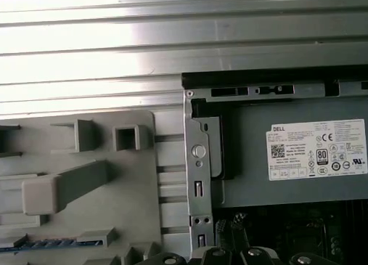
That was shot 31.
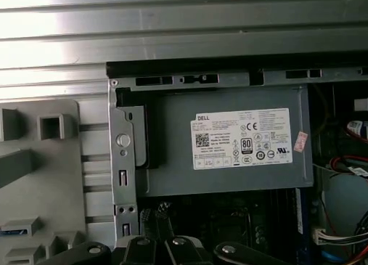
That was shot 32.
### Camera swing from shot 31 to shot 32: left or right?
right

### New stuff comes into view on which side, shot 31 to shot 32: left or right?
right

